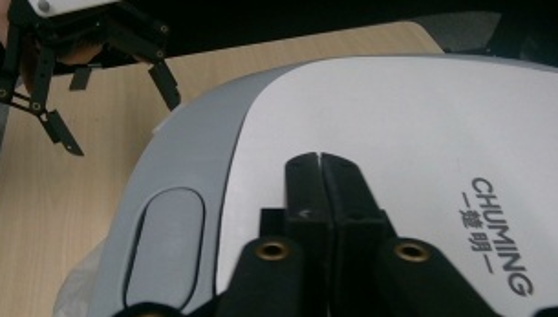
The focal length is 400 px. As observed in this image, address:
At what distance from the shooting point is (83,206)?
412mm

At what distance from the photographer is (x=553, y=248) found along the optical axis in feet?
0.357

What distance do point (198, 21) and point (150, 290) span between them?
104.6 cm

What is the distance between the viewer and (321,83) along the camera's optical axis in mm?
154

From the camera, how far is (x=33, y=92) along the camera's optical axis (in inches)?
11.20

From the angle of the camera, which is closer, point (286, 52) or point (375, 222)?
point (375, 222)

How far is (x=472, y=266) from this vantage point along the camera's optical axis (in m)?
0.106

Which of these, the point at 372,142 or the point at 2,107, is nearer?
the point at 372,142

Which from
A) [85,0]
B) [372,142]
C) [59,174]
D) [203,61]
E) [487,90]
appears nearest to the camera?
[372,142]

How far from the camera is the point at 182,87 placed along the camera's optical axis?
532 millimetres

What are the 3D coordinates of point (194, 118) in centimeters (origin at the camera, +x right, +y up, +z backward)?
(-3.2, 1.5, -15.0)

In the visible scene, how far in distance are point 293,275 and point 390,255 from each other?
0.017 m

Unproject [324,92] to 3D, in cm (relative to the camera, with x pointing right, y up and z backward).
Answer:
(1.7, 2.5, -15.1)

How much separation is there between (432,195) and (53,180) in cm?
42.9

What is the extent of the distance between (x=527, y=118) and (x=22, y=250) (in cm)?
42.6

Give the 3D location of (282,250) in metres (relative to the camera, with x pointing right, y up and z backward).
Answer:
(0.001, -0.017, -0.072)

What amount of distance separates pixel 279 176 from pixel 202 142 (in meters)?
0.040

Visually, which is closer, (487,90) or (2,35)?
(487,90)

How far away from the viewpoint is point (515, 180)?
4.84 inches

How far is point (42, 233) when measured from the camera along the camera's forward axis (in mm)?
392

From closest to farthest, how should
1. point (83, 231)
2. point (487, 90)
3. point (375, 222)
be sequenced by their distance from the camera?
point (375, 222)
point (487, 90)
point (83, 231)

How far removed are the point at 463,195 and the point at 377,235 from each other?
0.058 metres

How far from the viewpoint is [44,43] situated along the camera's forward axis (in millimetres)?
286
